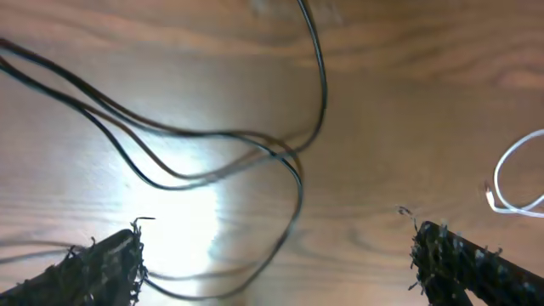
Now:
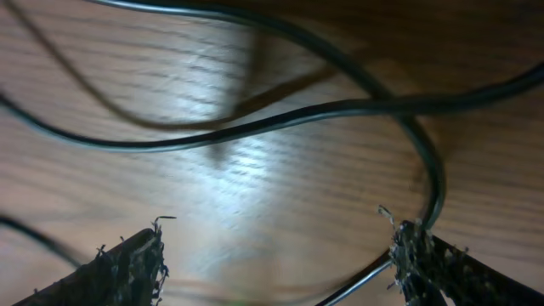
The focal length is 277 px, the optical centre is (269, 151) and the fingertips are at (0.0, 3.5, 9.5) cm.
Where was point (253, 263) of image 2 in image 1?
[224, 248]
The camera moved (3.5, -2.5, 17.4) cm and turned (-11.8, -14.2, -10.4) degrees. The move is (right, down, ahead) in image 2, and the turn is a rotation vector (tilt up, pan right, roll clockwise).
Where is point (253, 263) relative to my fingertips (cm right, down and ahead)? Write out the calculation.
Match in image 1: (224, 248)
Lens distortion: small
Corrected for the turn = (224, 248) rotated by (11.8, 14.2, 10.4) degrees = (283, 184)
Parallax in y = 184 − 263 = -79 px
Pixels from centre = 184 − 151 = 33 px
Depth = (focal length × move down − pixels from centre × move ahead) / parallax = (277 × (-2.5) − 33 × 17.4) / (-79) = (-692.5 − 574.2) / (-79) = -1266.7 / (-79) = 16.0 cm
Right of the camera = (x − centre x) × depth / focal length = (253 − 269) × 16.0 / 277 = -0.9 cm
Down from the camera = (y − centre y) × depth / focal length = (263 − 151) × 16.0 / 277 = 6.5 cm
Offset = (right, down, depth) − fingertips = (-0.9, 6.5, 16.0) − (0.0, 3.5, 9.5) = (-0.9, 3.0, 6.5) cm
Between the fingers? no
